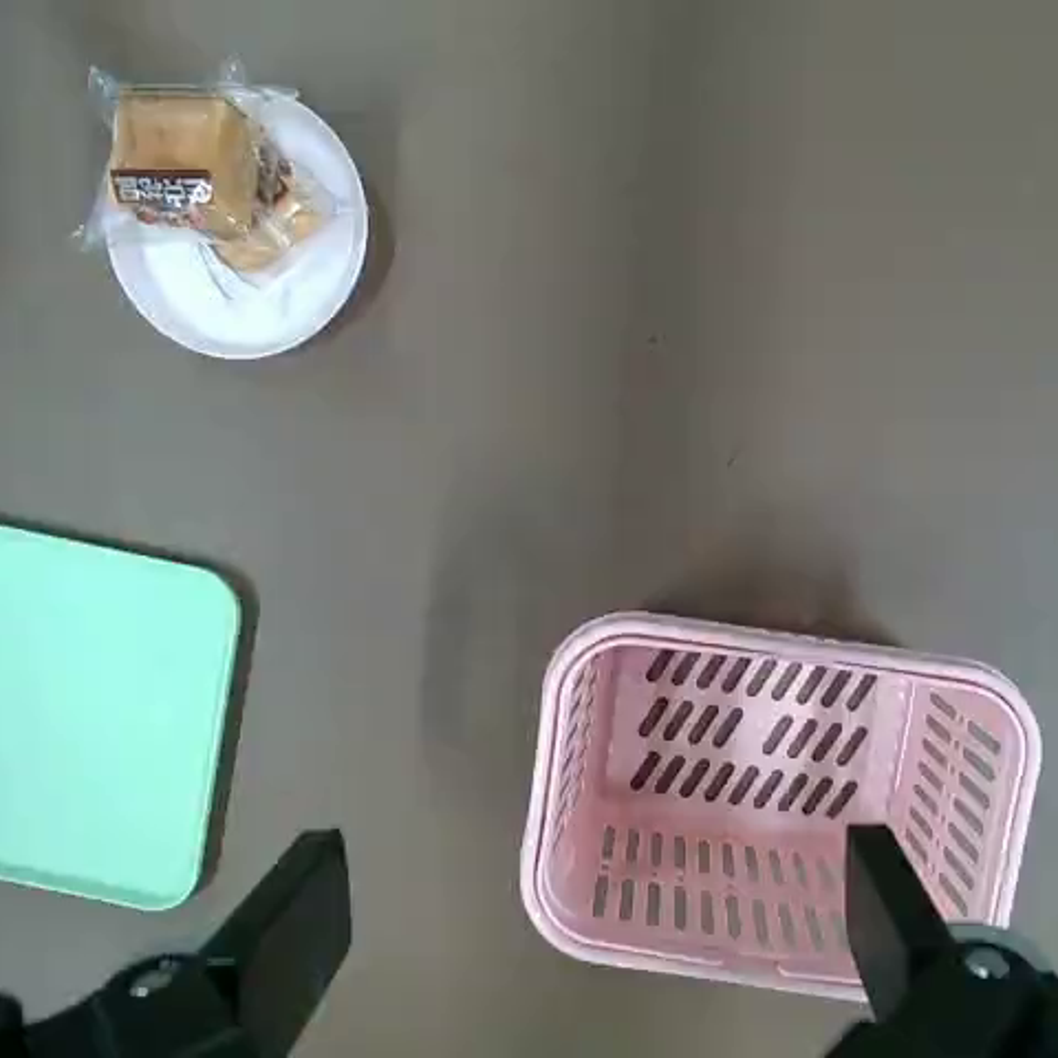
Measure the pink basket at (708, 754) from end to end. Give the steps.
Actual span ≈ 27.6 cm
Opposite edges: (533, 775), (1022, 846)
Span in pixels = √((1022 − 533)² + (846 − 775)²) = 494 px
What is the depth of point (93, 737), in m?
0.636
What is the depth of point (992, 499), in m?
0.600
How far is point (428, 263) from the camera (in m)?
0.598
